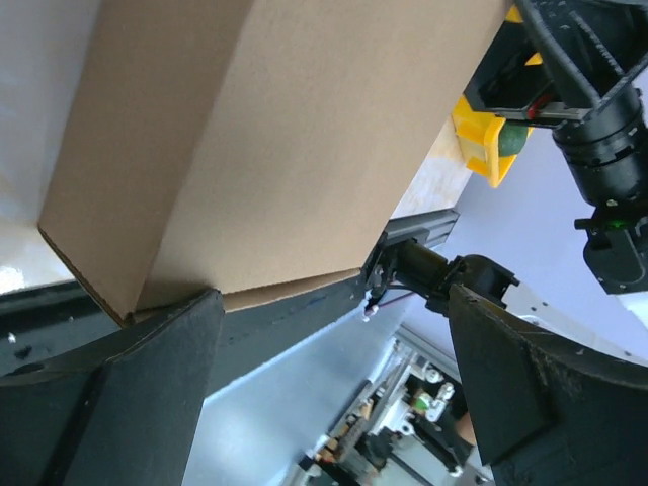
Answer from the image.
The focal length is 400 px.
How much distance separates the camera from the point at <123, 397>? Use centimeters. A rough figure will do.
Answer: 8
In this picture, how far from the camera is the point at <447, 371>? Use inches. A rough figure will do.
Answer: 34
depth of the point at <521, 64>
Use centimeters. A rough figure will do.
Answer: 30
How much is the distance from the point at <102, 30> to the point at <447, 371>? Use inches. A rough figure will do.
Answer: 35
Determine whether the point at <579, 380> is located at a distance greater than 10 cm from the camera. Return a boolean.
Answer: false
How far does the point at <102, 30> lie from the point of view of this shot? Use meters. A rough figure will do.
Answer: 0.12
